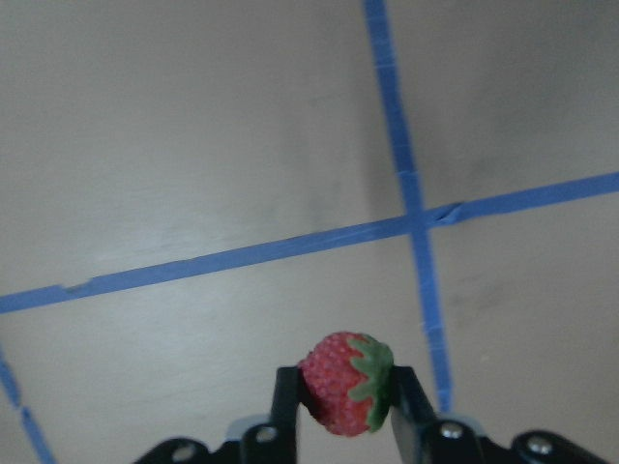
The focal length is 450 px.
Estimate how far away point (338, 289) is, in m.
0.24
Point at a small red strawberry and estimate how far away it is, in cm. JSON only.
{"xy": [346, 369], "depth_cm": 13.7}
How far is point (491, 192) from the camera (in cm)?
22.1
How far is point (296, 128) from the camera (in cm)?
21.3
